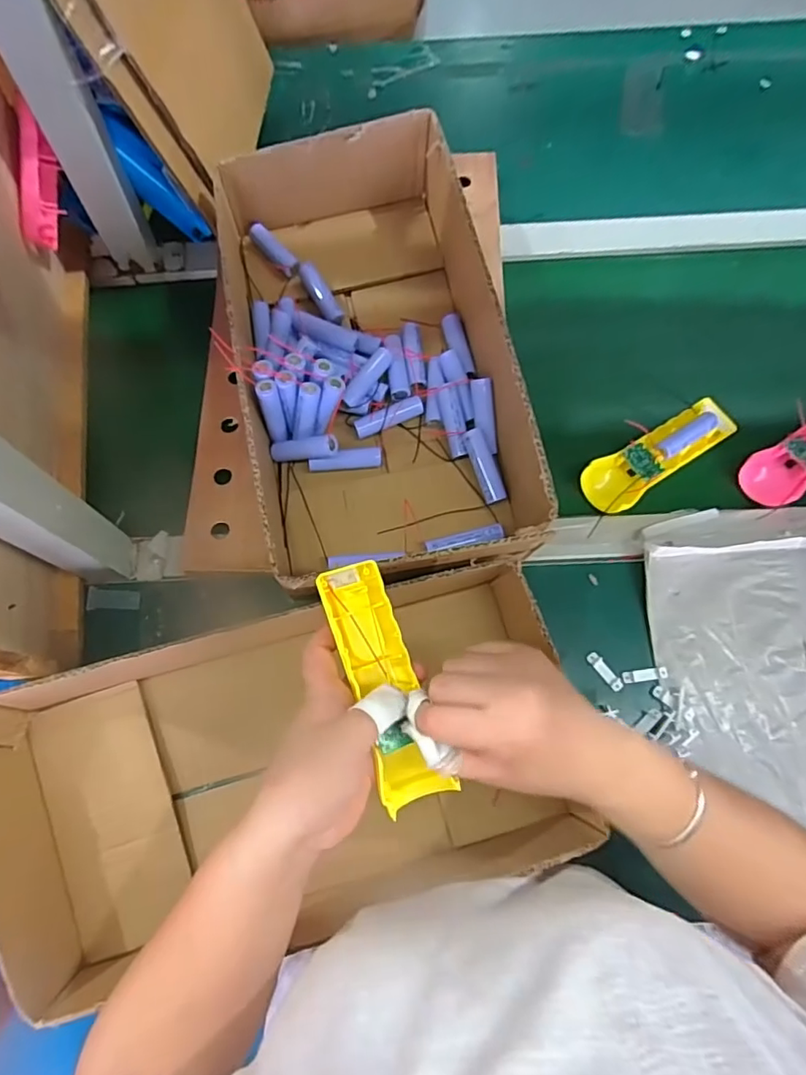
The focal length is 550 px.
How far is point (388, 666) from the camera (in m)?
0.336
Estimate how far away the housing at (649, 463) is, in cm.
51.2
